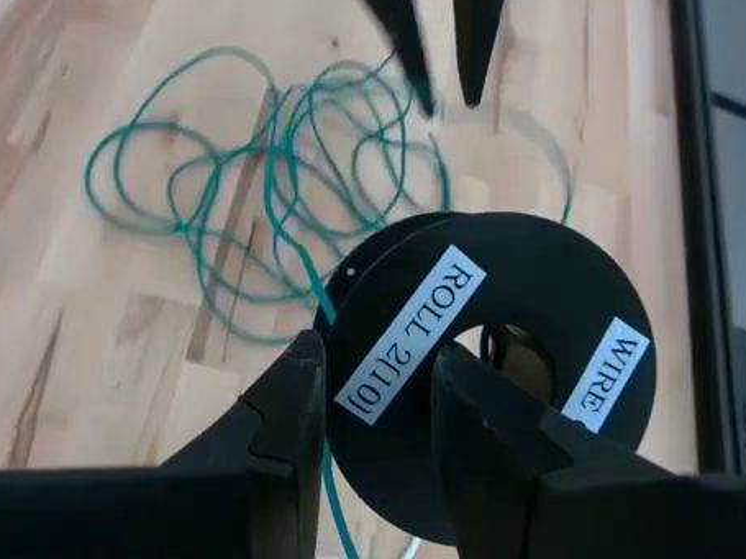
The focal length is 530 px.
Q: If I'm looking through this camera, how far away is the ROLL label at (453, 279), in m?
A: 0.101
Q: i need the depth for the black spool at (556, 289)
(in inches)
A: 4.1
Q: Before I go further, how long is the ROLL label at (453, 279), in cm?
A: 3.6
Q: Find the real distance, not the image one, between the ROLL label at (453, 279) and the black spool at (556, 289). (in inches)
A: 0.8
